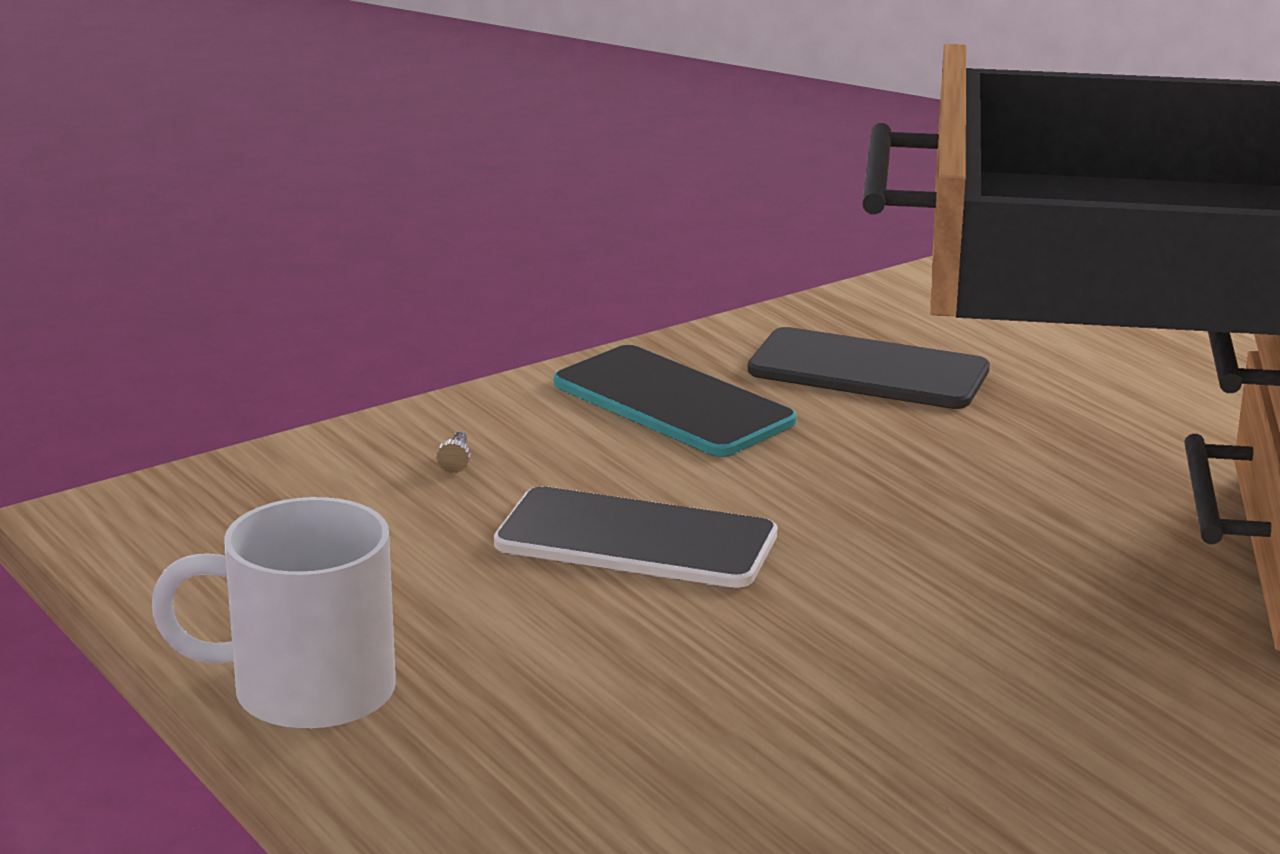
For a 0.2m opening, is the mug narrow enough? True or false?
true
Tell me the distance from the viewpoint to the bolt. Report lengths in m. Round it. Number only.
1.4
